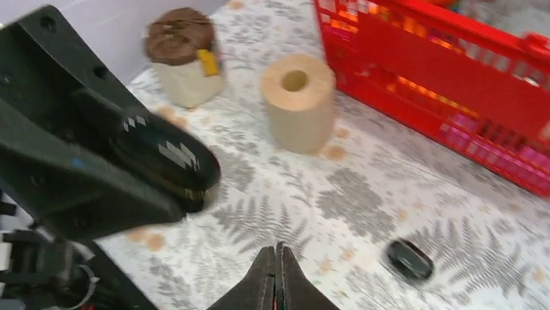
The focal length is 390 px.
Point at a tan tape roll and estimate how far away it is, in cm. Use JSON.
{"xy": [297, 84], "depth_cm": 55.7}
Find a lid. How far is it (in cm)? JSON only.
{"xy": [183, 31], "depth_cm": 59.2}
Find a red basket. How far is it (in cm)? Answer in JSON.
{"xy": [506, 100], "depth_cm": 42.3}
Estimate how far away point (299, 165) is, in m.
0.605
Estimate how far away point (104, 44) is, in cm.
71.4
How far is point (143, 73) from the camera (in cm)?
74.5
